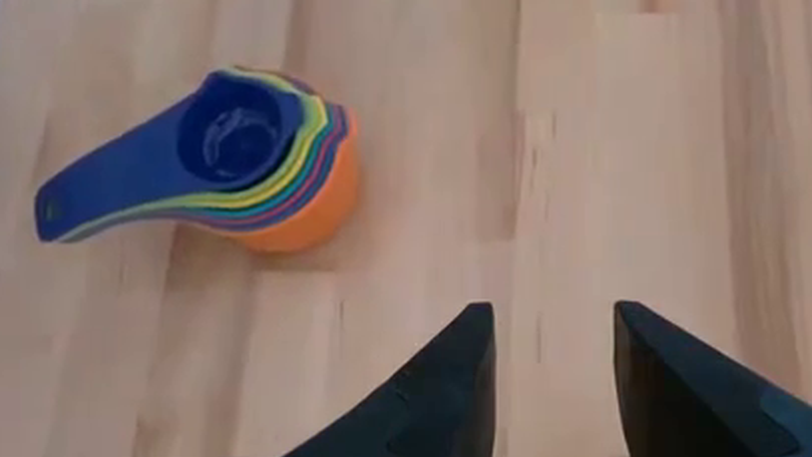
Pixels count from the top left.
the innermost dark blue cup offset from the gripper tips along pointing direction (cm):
20.0
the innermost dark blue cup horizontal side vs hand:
left
